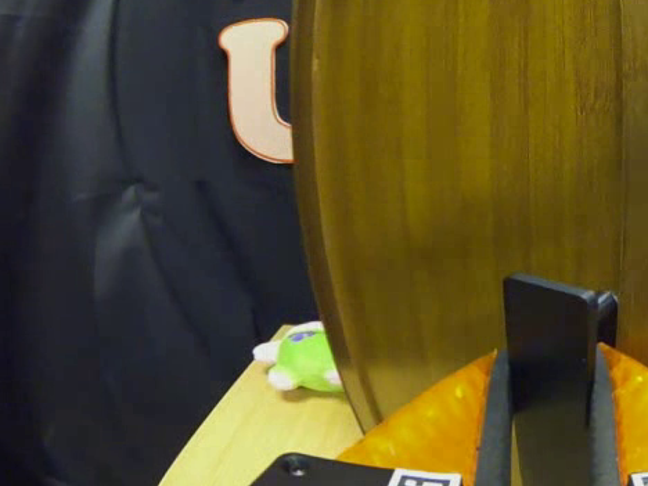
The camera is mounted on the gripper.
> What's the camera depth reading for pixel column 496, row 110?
0.155 m, roughly.
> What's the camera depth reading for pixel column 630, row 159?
0.106 m, roughly.
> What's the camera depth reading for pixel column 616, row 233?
0.122 m, roughly.
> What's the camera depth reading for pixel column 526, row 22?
0.130 m, roughly.
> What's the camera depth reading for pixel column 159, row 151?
0.946 m, roughly.
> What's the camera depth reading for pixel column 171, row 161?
0.968 m, roughly.
